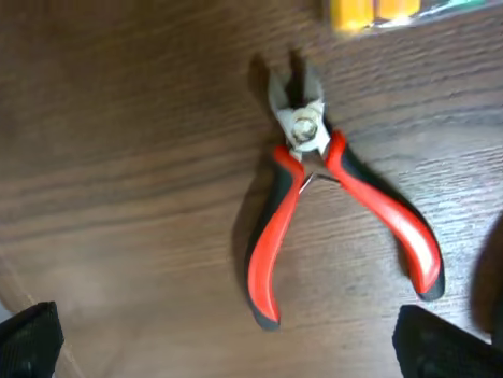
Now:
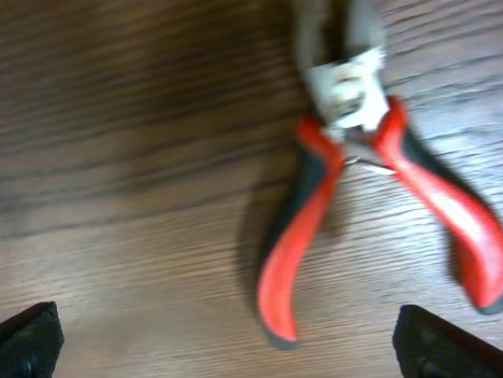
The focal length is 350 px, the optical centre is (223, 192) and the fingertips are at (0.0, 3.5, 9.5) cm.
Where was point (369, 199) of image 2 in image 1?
[331, 206]
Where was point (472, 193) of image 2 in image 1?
[407, 203]
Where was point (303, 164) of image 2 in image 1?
[277, 177]
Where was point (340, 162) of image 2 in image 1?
[303, 176]
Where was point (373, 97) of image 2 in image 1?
[320, 130]
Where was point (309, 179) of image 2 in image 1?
[281, 189]
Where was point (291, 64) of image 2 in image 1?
[268, 108]
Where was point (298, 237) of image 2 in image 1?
[275, 236]
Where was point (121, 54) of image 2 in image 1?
[151, 100]
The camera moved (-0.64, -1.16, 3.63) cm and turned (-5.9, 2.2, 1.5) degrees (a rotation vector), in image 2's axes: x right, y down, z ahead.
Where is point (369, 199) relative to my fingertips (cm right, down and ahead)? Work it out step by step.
Match in image 1: (331, 206)
Lens distortion: small
With the camera's turn undone = (331, 206) rotated by (5.9, -2.2, -1.5) degrees = (316, 167)
Parallax in x = 316 − 369 = -53 px
Pixels from centre = 316 − 223 = 93 px
Depth = (focal length × move right − pixels from centre × move ahead) ÷ parallax = (350 × (-0.64) − 93 × 3.63) ÷ (-53) = (-224 − 337.59) ÷ (-53) = -561.59 ÷ (-53) = 10.6 cm
Right of the camera = (x − centre x) × depth ÷ focal length = (369 − 223) × 10.6 ÷ 350 = 4.4 cm
Down from the camera = (y − centre y) × depth ÷ focal length = (199 − 192) × 10.6 ÷ 350 = 0.2 cm
From the fingertips = (right, down, depth) − fingertips = (4.4, 0.2, 10.6) − (0.0, 3.5, 9.5) = (4.4, -3.3, 1.1) cm
Between the fingers? no
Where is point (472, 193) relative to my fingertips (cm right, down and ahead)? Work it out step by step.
Match in image 1: (407, 203)
Lens distortion: small
With the camera's turn undone = (407, 203) rotated by (5.9, -2.2, -1.5) degrees = (390, 162)
Parallax in x = 390 − 472 = -82 px
Pixels from centre = 390 − 223 = 167 px
Depth = (focal length × move right − pixels from centre × move ahead) ÷ parallax = (350 × (-0.64) − 167 × 3.63) ÷ (-82) = (-224 − 606.21) ÷ (-82) = -830.21 ÷ (-82) = 10.1 cm
Right of the camera = (x − centre x) × depth ÷ focal length = (472 − 223) × 10.1 ÷ 350 = 7.2 cm
Down from the camera = (y − centre y) × depth ÷ focal length = (193 − 192) × 10.1 ÷ 350 = 0.0 cm
From the fingertips = (right, down, depth) − fingertips = (7.2, 0.0, 10.1) − (0.0, 3.5, 9.5) = (7.2, -3.5, 0.6) cm
Between the fingers? no
